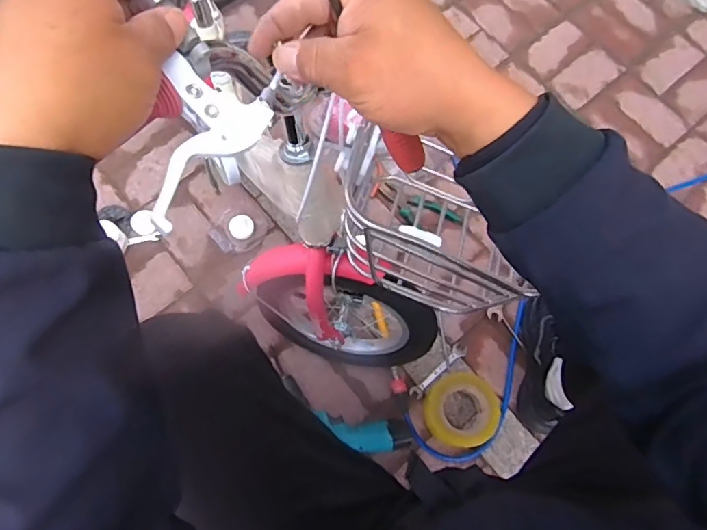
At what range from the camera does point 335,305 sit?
0.84 metres

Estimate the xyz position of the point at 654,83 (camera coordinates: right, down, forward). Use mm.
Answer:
(697, -422, 1244)

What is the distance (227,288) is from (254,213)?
16.2 centimetres

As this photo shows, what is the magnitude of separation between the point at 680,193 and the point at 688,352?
1.02 metres

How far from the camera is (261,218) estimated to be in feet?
3.45

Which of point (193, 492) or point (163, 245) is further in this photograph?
point (163, 245)

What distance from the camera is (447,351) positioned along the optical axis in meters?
1.01

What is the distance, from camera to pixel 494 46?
1242mm

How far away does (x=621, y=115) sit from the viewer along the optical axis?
1.21 metres

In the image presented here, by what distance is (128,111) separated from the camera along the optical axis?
0.25 metres

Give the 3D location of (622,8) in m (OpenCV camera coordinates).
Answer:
(0.666, -0.639, 1.327)

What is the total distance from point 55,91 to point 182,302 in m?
0.82

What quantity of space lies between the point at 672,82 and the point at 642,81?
6.5 cm

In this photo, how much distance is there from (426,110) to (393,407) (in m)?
0.76

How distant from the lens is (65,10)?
0.750 feet

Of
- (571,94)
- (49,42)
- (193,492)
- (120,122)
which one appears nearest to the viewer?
(49,42)

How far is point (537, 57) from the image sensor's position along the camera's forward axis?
1.25 m

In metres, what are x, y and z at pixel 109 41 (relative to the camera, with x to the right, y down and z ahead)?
(-0.115, -0.105, 0.240)

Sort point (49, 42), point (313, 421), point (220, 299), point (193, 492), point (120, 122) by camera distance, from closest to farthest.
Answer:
point (49, 42) < point (120, 122) < point (193, 492) < point (313, 421) < point (220, 299)

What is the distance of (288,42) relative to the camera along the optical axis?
1.028ft

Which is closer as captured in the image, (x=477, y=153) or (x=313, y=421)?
(x=477, y=153)

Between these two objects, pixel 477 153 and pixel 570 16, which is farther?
pixel 570 16

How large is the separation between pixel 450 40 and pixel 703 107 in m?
1.24
